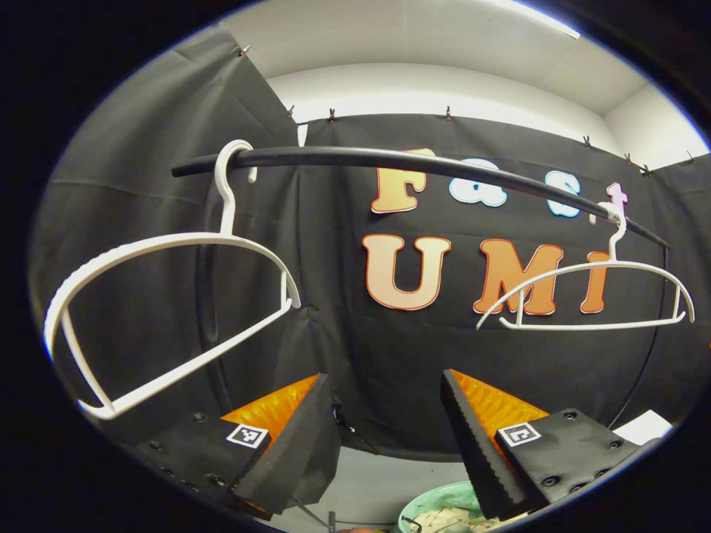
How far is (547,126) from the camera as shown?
740mm

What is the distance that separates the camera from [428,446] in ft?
3.001

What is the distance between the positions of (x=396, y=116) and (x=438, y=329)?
112.9 cm

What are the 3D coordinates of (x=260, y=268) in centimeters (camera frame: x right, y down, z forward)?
(-32.9, 0.7, 77.0)

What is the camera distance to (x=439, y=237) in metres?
0.871

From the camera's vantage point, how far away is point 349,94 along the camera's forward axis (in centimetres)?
96.5

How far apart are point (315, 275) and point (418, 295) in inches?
17.21

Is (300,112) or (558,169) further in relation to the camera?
(300,112)

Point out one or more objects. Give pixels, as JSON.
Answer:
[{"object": "rail", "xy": [386, 158]}]

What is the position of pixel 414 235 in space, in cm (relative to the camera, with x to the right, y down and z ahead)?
(22.9, -13.8, 90.0)

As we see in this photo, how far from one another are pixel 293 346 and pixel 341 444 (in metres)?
0.915

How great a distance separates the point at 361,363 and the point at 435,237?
0.710m

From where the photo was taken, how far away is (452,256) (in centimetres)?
85.4

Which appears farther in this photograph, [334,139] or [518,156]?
[334,139]

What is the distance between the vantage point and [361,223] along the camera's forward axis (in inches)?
37.87

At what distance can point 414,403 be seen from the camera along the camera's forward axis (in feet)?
3.047

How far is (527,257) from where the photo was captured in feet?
2.482

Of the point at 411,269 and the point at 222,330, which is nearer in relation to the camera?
the point at 222,330
